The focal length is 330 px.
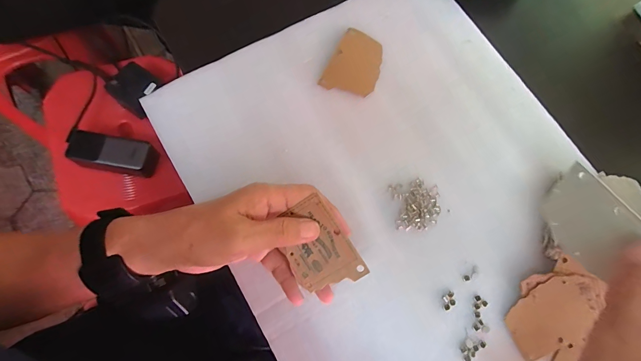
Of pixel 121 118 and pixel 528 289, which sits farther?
pixel 121 118

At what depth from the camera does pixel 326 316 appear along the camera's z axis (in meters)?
0.30

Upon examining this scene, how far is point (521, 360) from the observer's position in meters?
0.29

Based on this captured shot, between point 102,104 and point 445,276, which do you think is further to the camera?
point 102,104

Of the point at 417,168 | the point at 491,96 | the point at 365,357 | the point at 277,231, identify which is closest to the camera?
the point at 277,231

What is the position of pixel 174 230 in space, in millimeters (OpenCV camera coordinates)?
(-104, 35, 237)

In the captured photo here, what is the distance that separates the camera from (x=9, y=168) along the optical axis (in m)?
1.04

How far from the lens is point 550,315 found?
0.30 metres

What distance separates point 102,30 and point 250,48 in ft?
2.65

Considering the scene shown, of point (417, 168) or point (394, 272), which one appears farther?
point (417, 168)

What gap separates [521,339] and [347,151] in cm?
23.2

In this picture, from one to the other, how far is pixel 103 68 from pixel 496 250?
2.450ft

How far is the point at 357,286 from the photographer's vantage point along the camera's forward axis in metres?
0.30

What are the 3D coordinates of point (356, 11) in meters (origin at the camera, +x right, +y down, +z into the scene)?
(0.041, -0.190, 0.375)

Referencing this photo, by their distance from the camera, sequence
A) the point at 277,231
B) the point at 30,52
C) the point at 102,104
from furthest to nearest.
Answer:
the point at 30,52 → the point at 102,104 → the point at 277,231

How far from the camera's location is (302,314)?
0.30 m

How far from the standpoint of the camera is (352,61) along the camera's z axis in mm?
360

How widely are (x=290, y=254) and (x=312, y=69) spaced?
0.644 feet

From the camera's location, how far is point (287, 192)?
0.26 meters

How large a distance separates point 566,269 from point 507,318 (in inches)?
2.78

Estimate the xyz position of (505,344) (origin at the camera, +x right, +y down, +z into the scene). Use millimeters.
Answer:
(164, 145, 295)

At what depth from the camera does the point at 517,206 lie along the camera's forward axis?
33.8cm

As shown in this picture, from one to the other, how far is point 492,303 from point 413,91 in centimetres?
22.5
